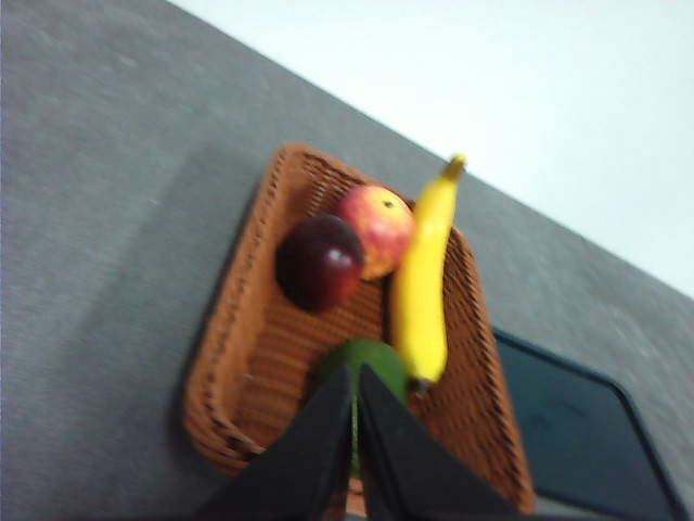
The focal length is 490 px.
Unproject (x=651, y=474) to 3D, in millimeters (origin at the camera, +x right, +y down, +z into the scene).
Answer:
(276, 199, 460)

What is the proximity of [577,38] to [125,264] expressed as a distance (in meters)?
0.643

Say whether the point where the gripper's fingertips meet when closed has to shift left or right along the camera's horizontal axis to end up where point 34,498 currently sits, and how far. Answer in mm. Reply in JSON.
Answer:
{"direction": "left", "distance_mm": 138}

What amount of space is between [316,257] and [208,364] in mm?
120

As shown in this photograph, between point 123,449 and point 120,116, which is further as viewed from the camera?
point 120,116

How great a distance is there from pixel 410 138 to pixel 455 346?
46.5 centimetres

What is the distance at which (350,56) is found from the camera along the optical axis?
69.1 centimetres

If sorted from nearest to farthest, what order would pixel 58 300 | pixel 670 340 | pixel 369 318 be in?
pixel 58 300, pixel 369 318, pixel 670 340

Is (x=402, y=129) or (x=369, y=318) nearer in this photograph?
(x=369, y=318)

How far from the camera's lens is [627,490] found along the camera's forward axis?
0.425 meters

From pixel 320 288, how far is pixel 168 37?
0.428m

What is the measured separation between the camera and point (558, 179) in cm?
80.2

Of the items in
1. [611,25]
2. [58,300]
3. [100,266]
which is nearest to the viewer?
[58,300]

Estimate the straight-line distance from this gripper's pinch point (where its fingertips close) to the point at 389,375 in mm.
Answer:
164

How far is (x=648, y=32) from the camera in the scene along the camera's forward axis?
0.660 m

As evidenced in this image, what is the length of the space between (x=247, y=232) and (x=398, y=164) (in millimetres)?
405

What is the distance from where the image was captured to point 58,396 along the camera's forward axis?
0.796 ft

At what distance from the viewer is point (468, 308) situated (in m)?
0.391

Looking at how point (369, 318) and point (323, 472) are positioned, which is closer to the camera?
point (323, 472)

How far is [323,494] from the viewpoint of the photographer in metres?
0.080

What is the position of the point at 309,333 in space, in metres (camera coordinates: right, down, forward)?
(-0.032, 0.051, 0.347)

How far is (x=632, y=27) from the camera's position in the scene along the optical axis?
0.657 m

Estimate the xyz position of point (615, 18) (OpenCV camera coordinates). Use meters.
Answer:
(0.343, -0.320, 0.651)

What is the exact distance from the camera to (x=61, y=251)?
0.986 feet

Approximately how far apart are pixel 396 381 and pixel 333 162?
216mm

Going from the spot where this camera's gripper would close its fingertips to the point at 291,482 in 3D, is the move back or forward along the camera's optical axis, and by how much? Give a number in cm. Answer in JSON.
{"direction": "back", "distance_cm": 4.9}

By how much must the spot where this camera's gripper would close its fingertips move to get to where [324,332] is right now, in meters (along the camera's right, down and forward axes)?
(-0.023, 0.022, 0.232)
